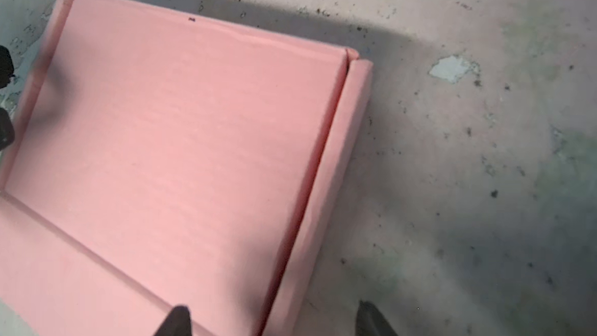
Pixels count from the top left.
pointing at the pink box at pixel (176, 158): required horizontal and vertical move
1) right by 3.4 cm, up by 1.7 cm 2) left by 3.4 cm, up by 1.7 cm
2) left by 3.4 cm, up by 1.7 cm
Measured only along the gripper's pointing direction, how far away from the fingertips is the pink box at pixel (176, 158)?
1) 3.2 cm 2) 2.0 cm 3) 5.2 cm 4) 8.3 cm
3) 5.2 cm
